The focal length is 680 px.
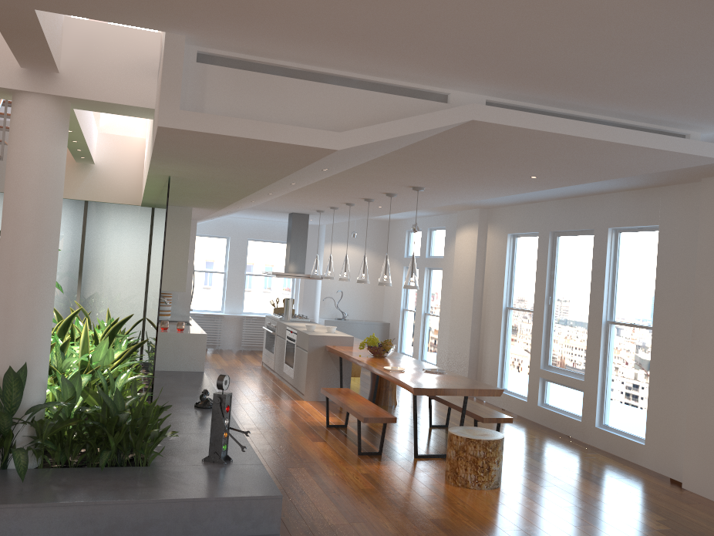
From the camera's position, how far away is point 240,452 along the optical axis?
471cm

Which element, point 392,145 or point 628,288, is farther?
point 628,288

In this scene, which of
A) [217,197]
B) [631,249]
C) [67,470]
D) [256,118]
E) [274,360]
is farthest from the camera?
[274,360]

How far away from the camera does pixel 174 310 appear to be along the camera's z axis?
406 inches

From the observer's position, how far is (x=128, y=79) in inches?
164

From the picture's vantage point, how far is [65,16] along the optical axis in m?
4.05

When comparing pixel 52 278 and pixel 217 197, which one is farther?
pixel 217 197

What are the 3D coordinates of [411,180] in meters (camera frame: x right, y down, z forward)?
(0.49, -0.79, 6.20)

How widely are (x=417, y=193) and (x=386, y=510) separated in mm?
3411

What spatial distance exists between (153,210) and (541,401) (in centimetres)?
530

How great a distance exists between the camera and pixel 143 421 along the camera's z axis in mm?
4231

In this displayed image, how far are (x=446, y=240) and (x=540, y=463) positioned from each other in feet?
17.0

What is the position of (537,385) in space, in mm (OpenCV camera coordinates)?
(2205, 1438, 8353)

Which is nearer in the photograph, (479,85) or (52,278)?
(479,85)

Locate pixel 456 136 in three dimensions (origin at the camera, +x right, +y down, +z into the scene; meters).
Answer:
(0.60, -0.80, 4.12)

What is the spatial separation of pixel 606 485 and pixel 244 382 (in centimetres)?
532

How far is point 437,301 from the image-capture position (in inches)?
452

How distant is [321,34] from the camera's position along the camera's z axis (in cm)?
303

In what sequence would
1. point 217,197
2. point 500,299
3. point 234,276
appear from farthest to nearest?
1. point 234,276
2. point 500,299
3. point 217,197

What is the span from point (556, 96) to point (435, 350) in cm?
795

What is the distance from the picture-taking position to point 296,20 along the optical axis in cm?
288

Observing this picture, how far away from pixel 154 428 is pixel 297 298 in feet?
29.6

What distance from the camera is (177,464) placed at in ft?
14.2
